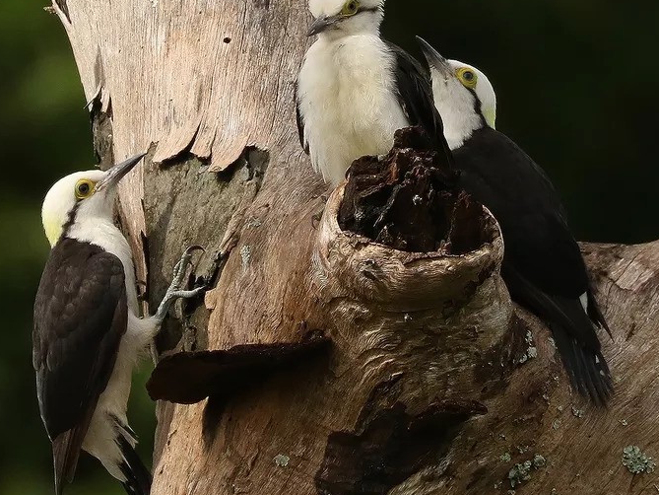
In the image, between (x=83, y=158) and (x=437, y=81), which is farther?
(x=83, y=158)

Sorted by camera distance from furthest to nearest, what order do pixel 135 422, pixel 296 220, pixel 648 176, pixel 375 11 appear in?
1. pixel 648 176
2. pixel 135 422
3. pixel 375 11
4. pixel 296 220

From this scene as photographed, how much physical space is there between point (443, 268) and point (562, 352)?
133cm

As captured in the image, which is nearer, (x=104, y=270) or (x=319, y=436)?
(x=319, y=436)

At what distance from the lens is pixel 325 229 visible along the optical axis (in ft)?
21.1

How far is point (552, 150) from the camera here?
17.4m

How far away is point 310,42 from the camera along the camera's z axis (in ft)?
32.3

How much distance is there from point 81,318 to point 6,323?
5978 mm

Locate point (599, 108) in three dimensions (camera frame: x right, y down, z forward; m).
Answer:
(1.84, -0.94, 17.47)

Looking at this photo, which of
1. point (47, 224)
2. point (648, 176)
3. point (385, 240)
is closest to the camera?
point (385, 240)

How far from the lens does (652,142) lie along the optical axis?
18521 millimetres

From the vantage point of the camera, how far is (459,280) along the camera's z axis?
608 cm

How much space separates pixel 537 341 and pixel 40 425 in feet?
29.3

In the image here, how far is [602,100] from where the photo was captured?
57.5 ft

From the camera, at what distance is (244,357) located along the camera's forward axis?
6682 mm

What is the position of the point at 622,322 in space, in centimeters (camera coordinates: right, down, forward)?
(88, 23, 776)

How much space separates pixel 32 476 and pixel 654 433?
8.47 meters

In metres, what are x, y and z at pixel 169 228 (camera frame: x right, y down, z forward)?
(-0.56, -0.07, 9.00)

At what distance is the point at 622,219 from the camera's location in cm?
1834

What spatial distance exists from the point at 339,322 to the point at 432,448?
460 mm

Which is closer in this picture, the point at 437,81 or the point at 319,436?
the point at 319,436

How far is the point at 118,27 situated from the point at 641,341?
316 centimetres

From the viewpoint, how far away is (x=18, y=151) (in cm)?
1622
